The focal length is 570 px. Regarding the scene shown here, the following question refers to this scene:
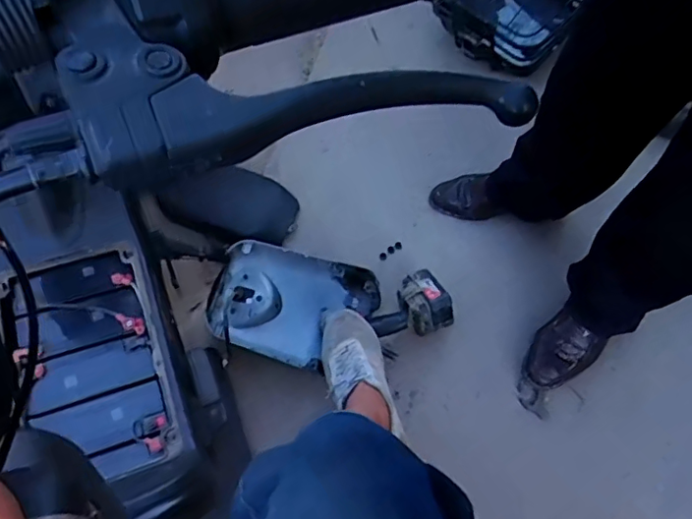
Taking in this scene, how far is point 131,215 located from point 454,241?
59.2cm

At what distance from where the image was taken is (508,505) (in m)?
0.985

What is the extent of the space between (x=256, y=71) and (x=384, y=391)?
0.886 metres

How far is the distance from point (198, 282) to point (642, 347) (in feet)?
2.778

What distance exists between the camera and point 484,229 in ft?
3.671

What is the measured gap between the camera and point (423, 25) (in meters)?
1.275

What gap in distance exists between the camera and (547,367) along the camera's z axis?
101.3 centimetres

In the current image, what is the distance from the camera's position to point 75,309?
32.74 inches

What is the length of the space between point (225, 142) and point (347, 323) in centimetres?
76.0

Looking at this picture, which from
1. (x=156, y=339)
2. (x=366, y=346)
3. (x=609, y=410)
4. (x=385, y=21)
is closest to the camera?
(x=156, y=339)

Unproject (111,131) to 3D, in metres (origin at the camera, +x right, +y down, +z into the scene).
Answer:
(-0.067, -0.037, 0.162)

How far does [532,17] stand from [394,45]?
31.1cm

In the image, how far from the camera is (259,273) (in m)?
1.051

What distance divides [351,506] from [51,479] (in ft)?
0.706

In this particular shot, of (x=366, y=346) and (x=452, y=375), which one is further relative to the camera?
(x=452, y=375)

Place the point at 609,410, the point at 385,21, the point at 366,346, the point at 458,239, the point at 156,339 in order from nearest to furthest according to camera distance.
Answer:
the point at 156,339, the point at 366,346, the point at 609,410, the point at 458,239, the point at 385,21

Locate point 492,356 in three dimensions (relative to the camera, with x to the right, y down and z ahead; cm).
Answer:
(26.6, 17.5, 102.5)

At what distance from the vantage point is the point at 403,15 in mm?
1278

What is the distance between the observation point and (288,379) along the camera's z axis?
1.021 m

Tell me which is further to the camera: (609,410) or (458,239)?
(458,239)

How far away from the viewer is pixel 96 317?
83.6 cm

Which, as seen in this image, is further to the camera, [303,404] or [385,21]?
[385,21]

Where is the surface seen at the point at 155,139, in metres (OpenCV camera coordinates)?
(-0.055, -0.035, 0.164)
